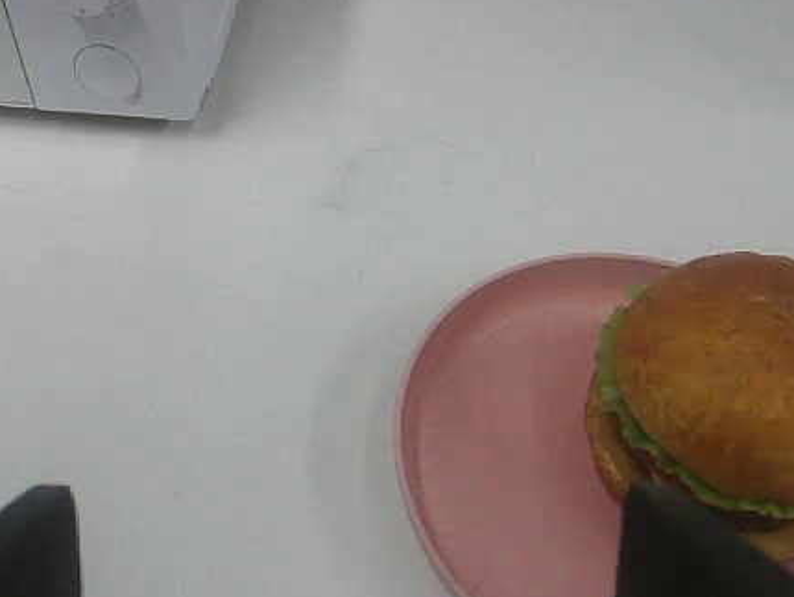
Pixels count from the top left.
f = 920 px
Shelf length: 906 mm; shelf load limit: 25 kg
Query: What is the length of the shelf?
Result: The shelf is 906 mm long.
Query: Where is the burger located at 748,389 left-right relative to the gripper fingers, and how far in inches?
Result: 5.3 inches right
Query: How much reach is still needed along the approach axis to get level with the burger located at 748,389 in inches?
Result: 6.8 inches
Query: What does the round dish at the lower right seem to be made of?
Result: It seems to be made of smooth plastic.
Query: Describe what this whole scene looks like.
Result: A burger with a browned bun and green lettuce sits on a round pink plate on a white surface. Part of a pale grey or white object with a circular mark shows in the top left corner. Dark gripper fingers poke in at the bottom left and bottom right.
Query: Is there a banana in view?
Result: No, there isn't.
Query: Can you see if the pink plate located at 499,457 is left of the fingertips? Answer yes or no.
Result: no
